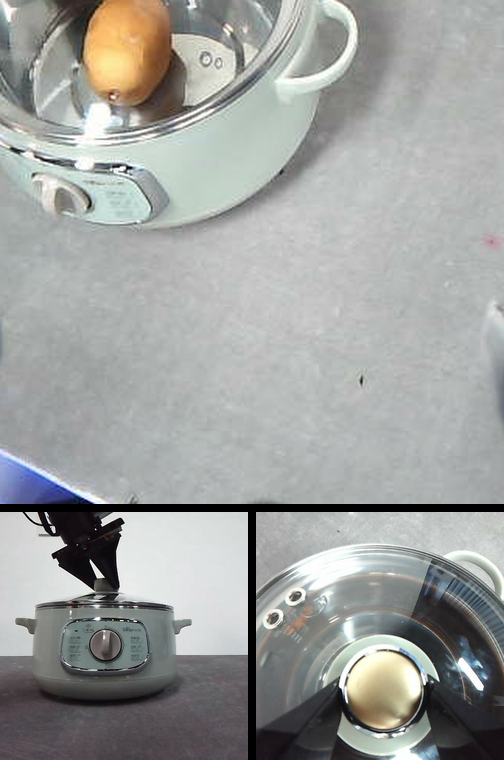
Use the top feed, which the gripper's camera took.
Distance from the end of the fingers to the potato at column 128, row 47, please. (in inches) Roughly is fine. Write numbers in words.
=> Fourteen inches
